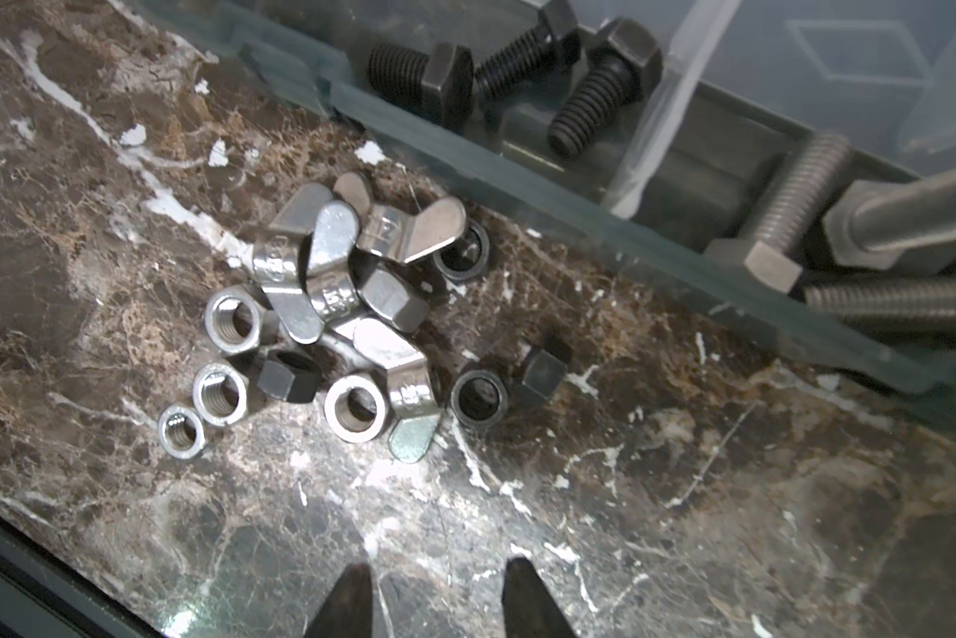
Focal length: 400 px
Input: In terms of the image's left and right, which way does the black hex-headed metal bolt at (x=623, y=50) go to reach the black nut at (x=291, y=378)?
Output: left
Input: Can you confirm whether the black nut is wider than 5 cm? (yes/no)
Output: no
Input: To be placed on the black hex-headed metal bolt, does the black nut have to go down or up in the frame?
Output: up
